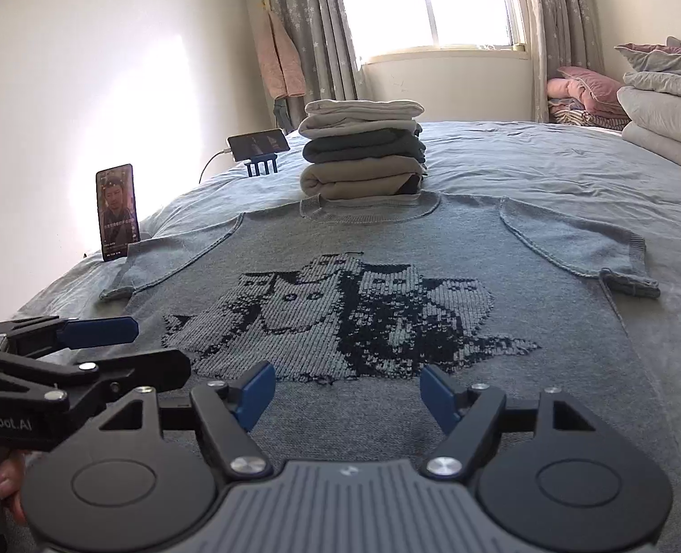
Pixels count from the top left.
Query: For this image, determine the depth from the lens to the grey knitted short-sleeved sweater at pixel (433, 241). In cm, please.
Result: 32.7 centimeters.
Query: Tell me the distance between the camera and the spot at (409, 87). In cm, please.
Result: 217.3 centimeters.
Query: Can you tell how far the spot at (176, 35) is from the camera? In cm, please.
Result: 133.7 centimeters.
